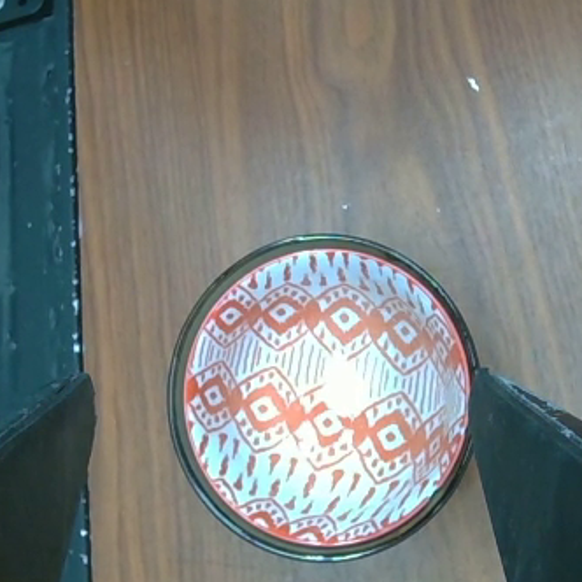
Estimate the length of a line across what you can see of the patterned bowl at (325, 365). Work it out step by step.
True span ≈ 12.8 cm
Edges: (308, 558), (333, 235)
Span in the image = √((333 − 308)² + (558 − 235)²) = 324 px
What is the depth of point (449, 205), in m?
0.34
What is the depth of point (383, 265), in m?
0.27
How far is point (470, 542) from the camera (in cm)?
31.2
